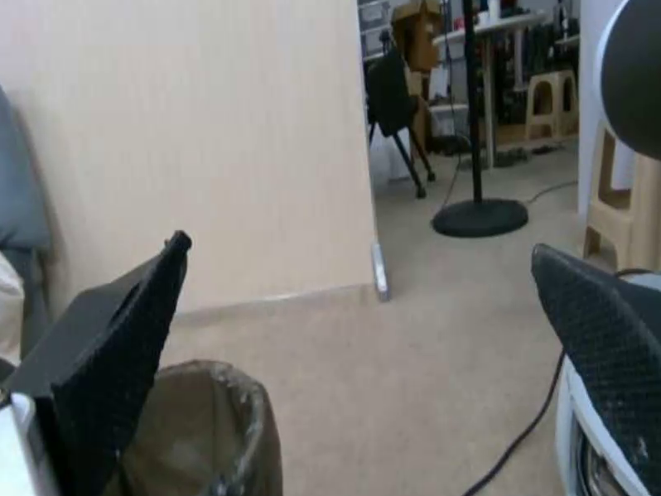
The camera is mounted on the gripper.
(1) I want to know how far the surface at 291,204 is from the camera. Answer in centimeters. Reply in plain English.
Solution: The surface at 291,204 is at a depth of 133.8 cm.
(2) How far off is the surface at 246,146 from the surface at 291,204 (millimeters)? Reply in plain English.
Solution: From the surface at 291,204 to the surface at 246,146 it is 198 mm.
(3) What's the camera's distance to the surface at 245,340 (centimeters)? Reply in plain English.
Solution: From the lens, the surface at 245,340 is about 117.3 cm away.
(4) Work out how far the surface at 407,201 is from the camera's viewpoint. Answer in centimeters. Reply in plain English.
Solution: The z-distance from the camera to the surface at 407,201 is 226.9 cm.
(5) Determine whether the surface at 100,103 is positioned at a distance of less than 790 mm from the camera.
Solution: no
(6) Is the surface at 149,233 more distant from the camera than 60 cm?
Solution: yes
